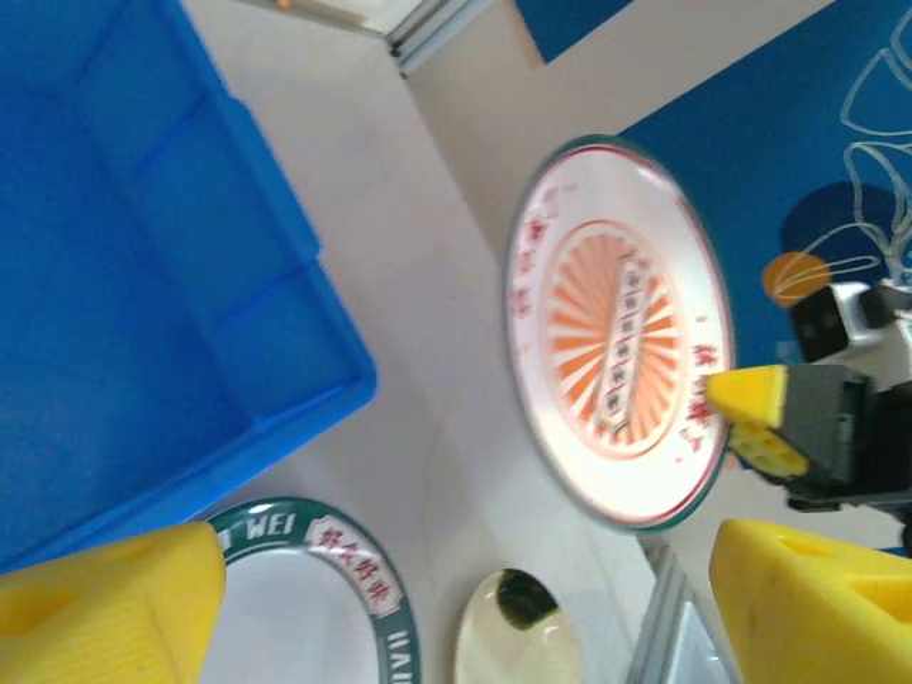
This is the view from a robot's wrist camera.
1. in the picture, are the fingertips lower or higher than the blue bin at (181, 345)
lower
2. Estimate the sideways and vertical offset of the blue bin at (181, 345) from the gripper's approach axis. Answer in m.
left 0.155 metres, down 0.063 metres
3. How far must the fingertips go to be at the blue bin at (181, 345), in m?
~0.265 metres
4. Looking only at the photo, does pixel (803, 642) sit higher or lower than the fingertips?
lower
